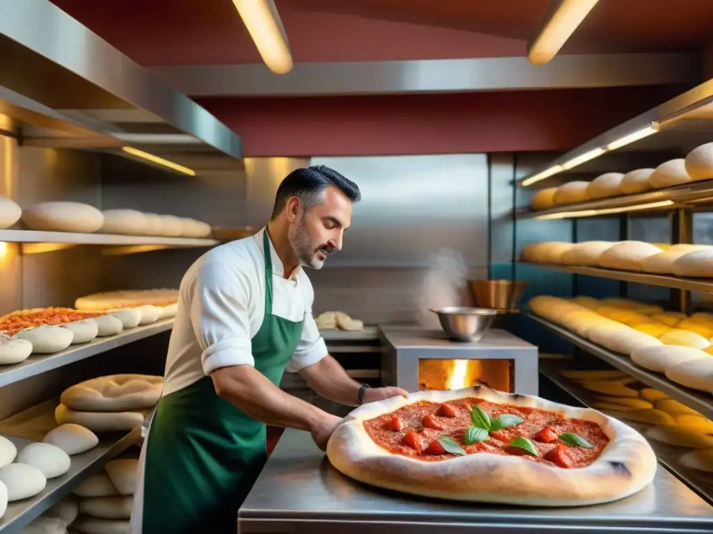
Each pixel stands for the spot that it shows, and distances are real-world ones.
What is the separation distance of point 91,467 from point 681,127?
2658 mm

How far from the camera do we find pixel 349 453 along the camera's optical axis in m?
1.41

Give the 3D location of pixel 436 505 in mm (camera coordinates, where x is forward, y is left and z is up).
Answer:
(1268, -165, -490)

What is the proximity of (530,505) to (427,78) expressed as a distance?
9.64 ft

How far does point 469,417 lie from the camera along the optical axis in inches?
69.6

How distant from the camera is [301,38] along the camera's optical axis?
4.14 m

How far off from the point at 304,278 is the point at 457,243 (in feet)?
7.39

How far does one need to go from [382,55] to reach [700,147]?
2.42 meters

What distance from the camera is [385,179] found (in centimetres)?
434

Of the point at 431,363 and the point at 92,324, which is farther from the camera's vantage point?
the point at 431,363

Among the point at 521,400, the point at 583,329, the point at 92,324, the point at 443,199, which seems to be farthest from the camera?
the point at 443,199

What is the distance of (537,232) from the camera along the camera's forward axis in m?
4.29

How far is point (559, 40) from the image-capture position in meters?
2.15

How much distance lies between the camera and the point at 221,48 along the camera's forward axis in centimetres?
419

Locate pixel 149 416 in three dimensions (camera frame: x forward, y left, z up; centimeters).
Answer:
(233, 78, -57)

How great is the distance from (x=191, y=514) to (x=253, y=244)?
0.87m

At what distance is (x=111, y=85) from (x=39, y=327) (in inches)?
36.2

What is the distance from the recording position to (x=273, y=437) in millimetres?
4227

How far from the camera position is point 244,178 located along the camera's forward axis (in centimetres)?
438

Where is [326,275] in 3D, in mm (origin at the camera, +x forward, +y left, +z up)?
(4363, 209, -62)

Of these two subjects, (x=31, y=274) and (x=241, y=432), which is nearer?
(x=241, y=432)

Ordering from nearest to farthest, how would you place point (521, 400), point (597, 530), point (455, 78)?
1. point (597, 530)
2. point (521, 400)
3. point (455, 78)
